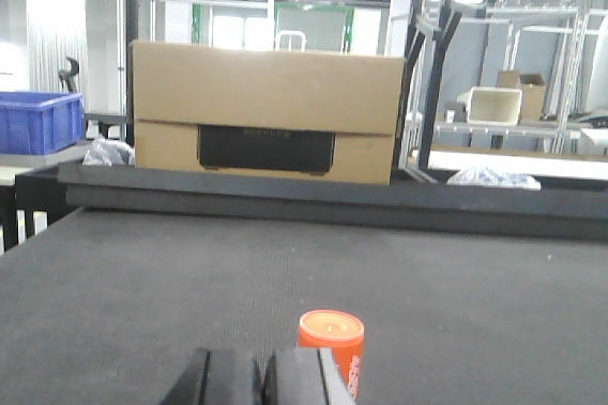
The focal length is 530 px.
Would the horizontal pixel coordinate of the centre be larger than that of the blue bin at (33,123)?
yes
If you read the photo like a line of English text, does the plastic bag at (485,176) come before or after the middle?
after
